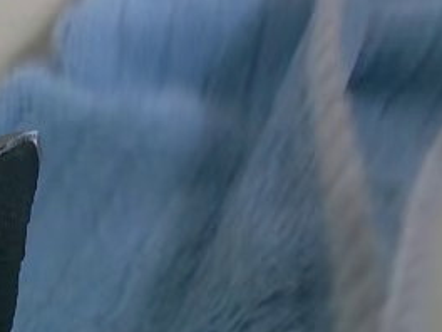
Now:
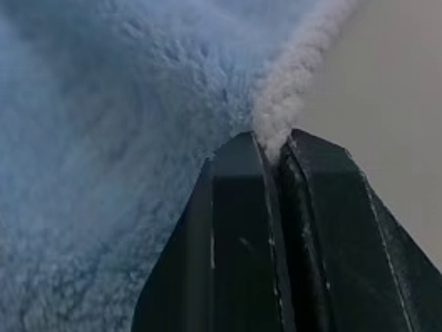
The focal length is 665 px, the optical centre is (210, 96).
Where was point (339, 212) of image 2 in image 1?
on the gripper
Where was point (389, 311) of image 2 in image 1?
on the gripper
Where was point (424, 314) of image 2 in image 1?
on the gripper
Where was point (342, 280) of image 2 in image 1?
on the gripper
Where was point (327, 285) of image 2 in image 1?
on the gripper
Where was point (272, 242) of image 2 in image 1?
on the gripper
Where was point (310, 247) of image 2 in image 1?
on the gripper
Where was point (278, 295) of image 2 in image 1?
on the gripper
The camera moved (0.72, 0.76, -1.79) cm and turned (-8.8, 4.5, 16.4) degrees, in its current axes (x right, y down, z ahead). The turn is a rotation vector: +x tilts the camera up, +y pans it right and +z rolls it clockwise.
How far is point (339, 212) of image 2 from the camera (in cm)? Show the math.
In image 1: it moves with the camera, so can't triangulate
Depth ≈ 7.1 cm
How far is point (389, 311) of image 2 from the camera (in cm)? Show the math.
In image 1: it moves with the camera, so can't triangulate
Depth ≈ 6.1 cm
